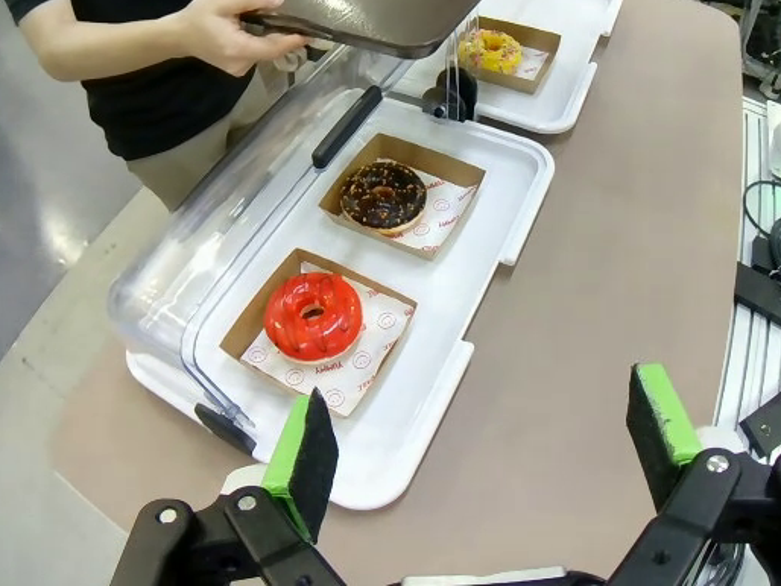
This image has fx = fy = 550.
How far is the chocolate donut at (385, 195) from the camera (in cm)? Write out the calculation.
Physical size ≈ 9.0 cm
Edge pixels: (346, 180), (421, 211)
Apparent size = √((421 − 346)² + (211 − 180)²) = 81 px
Depth = focal length × physical size / apparent size = 550 × 9.0 / 81 = 61.1 cm
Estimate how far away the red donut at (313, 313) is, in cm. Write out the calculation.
Physical size ≈ 8.9 cm
Edge pixels: (265, 317), (360, 317)
Apparent size = 360 − 265 = 95 px
Depth = focal length × physical size / apparent size = 550 × 8.9 / 95 = 51.5 cm
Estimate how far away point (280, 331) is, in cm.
47.9
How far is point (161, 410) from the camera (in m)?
0.463
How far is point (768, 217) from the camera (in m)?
0.803
